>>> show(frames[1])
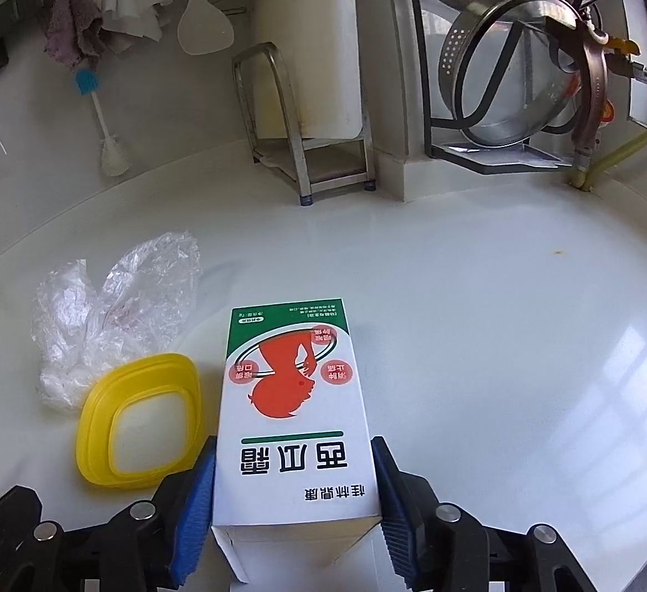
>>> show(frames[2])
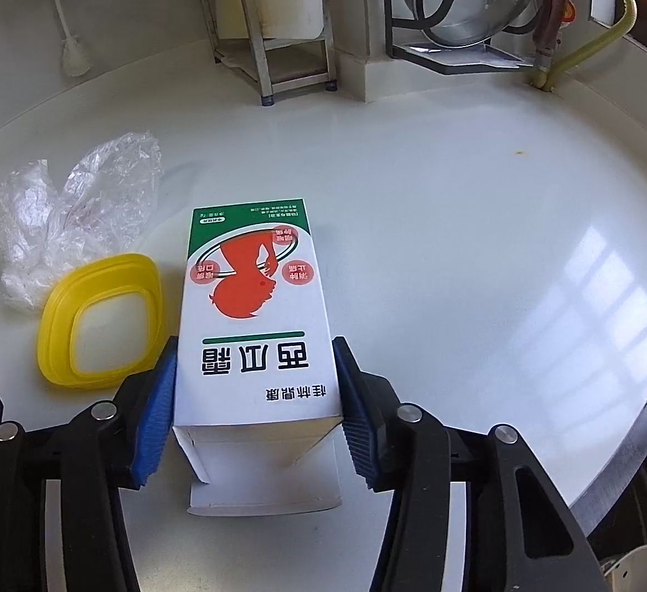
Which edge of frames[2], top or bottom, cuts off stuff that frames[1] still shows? Top.
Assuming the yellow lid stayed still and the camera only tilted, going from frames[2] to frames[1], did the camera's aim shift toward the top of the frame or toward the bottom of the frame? Toward the top of the frame.
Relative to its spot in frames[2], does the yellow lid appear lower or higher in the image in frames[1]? Lower.
